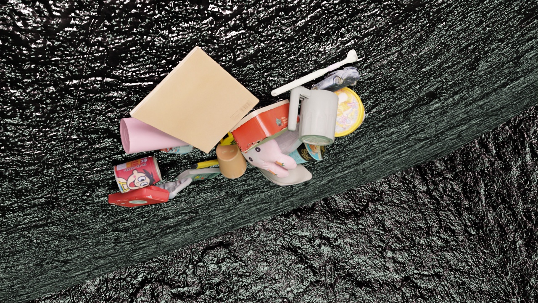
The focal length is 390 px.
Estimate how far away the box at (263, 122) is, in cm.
83.7
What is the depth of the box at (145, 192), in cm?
101.2
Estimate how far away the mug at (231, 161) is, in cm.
103.7
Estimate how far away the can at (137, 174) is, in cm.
89.9
